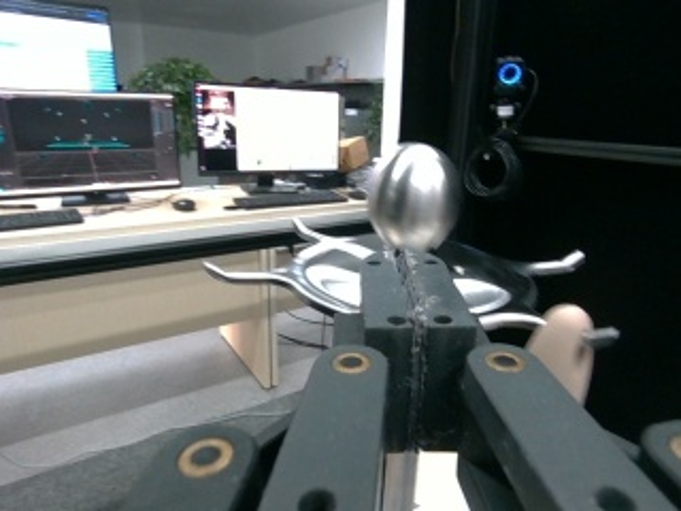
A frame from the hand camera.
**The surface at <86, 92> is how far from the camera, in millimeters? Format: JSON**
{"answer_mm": 1575}

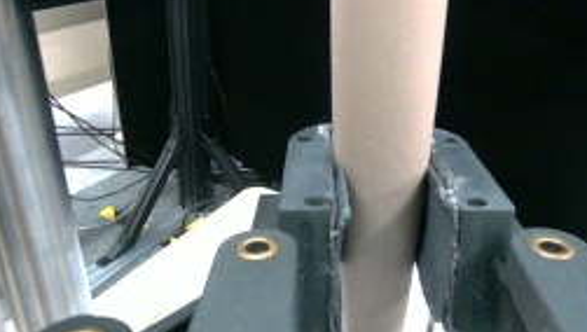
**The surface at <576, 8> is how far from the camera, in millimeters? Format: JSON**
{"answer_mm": 959}

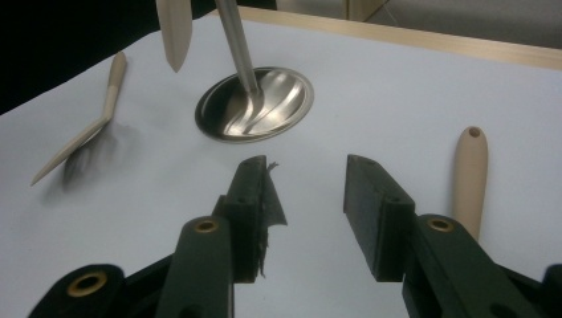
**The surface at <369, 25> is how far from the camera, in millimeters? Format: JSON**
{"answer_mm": 471}

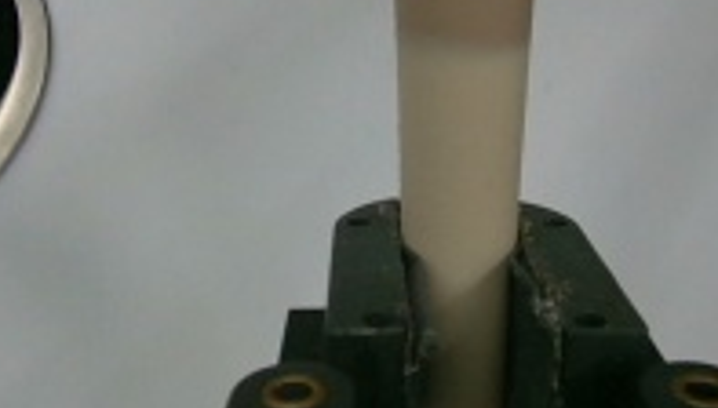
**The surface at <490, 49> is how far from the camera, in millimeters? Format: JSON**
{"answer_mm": 76}

